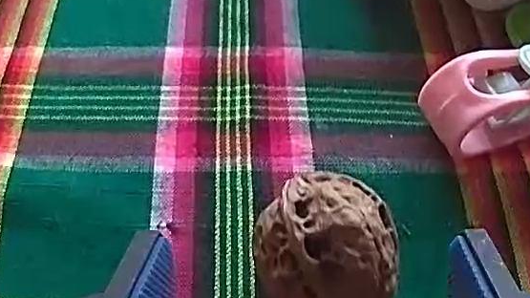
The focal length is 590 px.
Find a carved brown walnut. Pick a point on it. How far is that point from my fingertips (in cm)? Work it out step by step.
Where the fingertips would meet: pixel (308, 246), depth ≈ 13.1 cm
Carved brown walnut: pixel (326, 249), depth ≈ 10.5 cm
Forward = object depth − fingertip depth = 10.5 − 13.1 = -2.6 cm
Right of the fingertips ≈ 0.3 cm
Down from the fingertips ≈ -0.6 cm
Total distance = √(forward² + right² + down²) = √((-2.6)² + 0.3² + (-0.6)²) = 2.7 cm
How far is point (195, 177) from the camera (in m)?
0.138
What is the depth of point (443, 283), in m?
0.127
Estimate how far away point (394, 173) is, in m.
0.145
